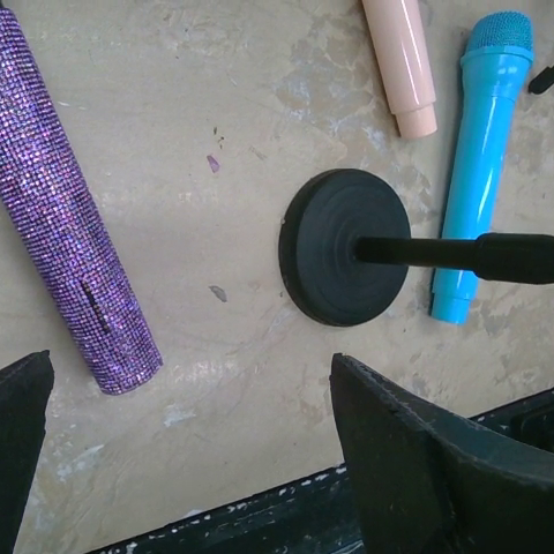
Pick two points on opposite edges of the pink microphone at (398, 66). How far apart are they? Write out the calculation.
Physical size ≈ 3.2 cm
Endpoints: (380, 71), (428, 58)
Size in pixels = √((428 - 380)² + (71 - 58)²) = 50 px
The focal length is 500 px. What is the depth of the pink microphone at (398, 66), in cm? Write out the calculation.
Distance from the camera = focal length × physical size / size in pixels = 500 × 3.2 / 50 = 32.0 cm
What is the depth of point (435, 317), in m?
0.39
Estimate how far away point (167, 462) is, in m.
0.30
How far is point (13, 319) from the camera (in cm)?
25.5
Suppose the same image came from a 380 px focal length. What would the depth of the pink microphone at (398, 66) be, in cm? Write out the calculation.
Distance from the camera = focal length × physical size / size in pixels = 380 × 3.2 / 50 = 24.3 cm
